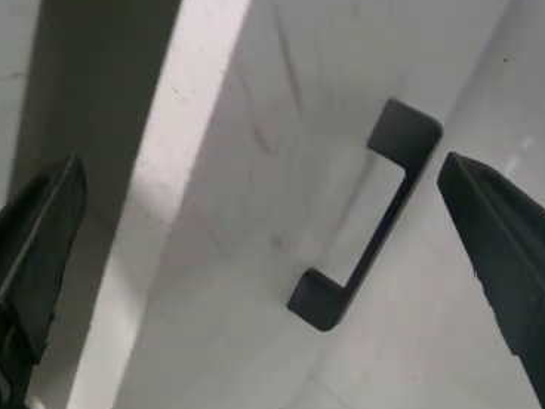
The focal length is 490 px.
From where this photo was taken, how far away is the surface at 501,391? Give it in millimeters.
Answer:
611
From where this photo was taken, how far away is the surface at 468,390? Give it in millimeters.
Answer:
630
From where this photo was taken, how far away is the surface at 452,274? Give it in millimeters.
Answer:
577
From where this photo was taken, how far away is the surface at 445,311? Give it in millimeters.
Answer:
611
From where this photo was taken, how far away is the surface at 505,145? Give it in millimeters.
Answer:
556
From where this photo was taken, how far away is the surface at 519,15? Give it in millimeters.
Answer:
535
